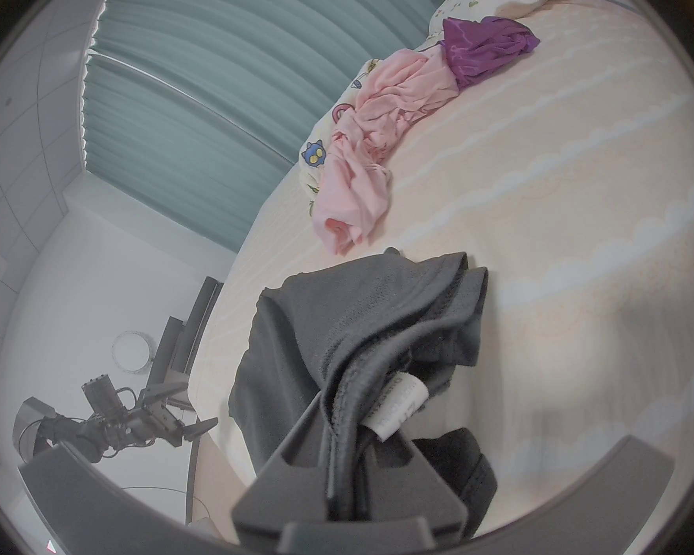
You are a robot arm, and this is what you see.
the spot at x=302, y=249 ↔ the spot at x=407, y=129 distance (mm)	252
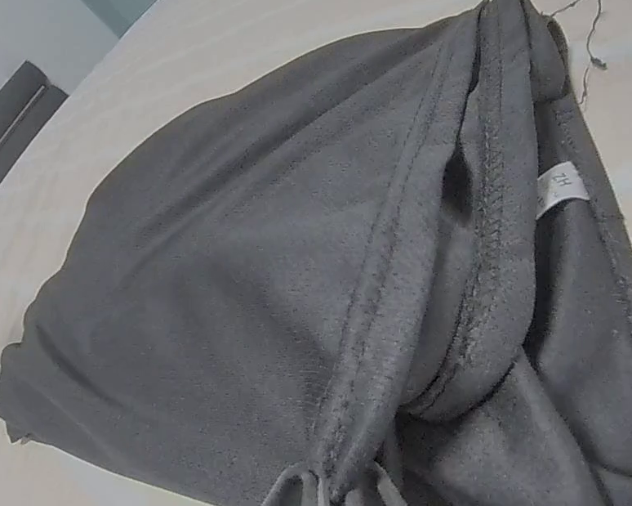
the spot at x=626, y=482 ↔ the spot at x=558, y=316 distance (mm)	44
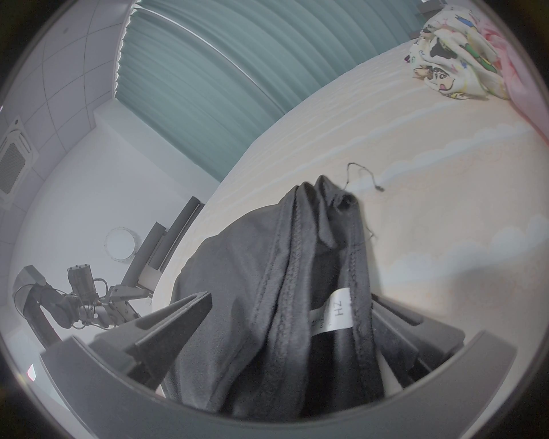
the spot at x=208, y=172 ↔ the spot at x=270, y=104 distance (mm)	1527
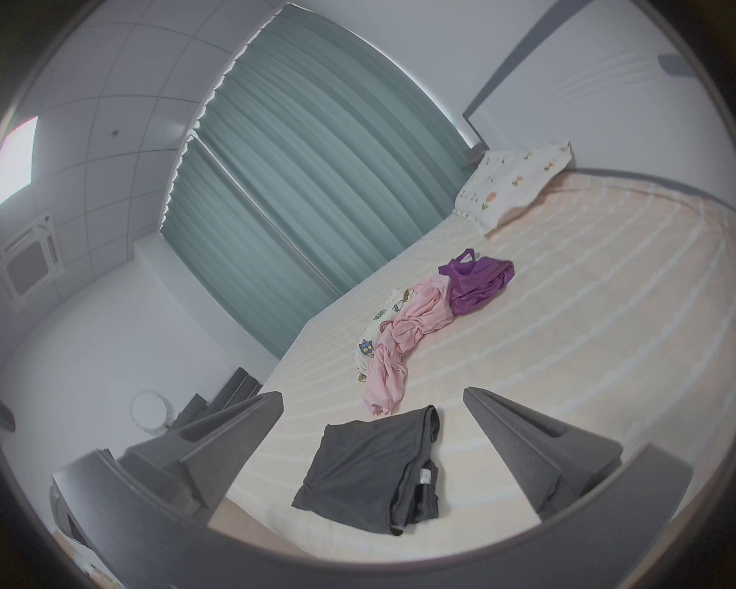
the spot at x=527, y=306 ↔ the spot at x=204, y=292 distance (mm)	3308
